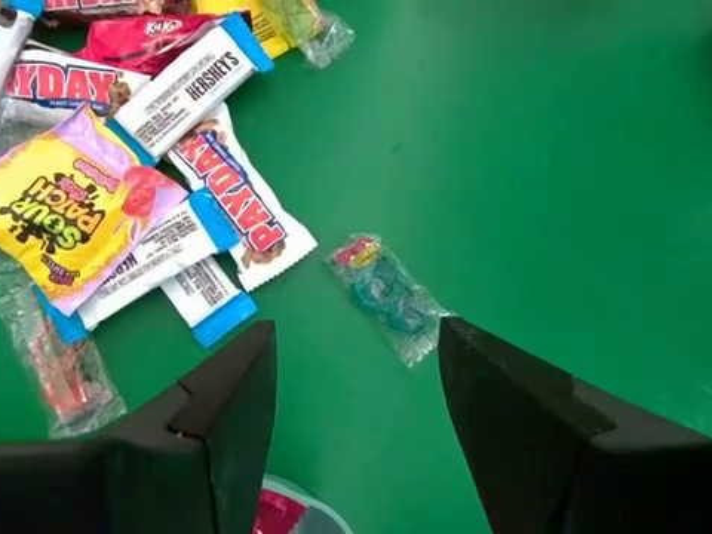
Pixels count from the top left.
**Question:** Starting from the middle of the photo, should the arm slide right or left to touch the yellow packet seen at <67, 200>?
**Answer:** Left

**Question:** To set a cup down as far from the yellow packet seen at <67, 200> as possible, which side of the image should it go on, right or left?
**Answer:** Right

